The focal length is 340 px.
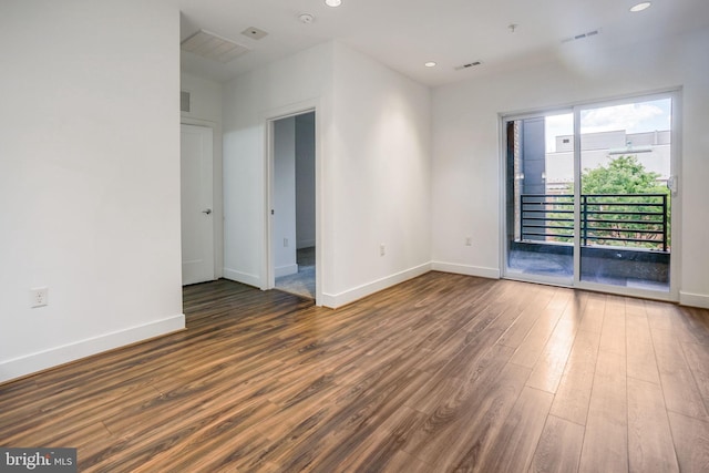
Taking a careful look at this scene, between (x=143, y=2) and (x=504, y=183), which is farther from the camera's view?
(x=504, y=183)

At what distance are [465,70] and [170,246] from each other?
389cm

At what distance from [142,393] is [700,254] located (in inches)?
189

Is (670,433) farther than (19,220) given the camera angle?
No

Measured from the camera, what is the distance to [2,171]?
2006 mm

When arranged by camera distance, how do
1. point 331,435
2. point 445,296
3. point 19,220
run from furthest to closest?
point 445,296 → point 19,220 → point 331,435

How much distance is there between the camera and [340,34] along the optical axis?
3.22 metres

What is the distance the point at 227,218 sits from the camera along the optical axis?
4.59 metres

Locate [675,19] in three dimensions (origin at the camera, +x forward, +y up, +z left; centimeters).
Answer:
(304, 193, -285)

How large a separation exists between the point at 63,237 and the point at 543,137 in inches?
191

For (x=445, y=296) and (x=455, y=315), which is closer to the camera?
(x=455, y=315)

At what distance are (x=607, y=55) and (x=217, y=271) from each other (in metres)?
5.27

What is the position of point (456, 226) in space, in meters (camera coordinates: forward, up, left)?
(4.89, 0.14, -1.46)

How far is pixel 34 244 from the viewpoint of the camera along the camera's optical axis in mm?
2133

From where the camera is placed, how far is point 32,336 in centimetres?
213

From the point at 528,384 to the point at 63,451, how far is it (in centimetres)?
232

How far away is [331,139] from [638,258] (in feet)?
11.7

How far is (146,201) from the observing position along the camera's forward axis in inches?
103

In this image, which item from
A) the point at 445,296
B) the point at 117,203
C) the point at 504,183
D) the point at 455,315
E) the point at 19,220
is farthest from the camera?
the point at 504,183

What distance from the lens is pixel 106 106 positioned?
2396mm

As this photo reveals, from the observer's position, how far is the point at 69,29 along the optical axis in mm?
2225

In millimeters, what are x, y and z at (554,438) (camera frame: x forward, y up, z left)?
(1525, -899, -892)

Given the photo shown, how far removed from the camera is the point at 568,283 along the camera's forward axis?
412 centimetres
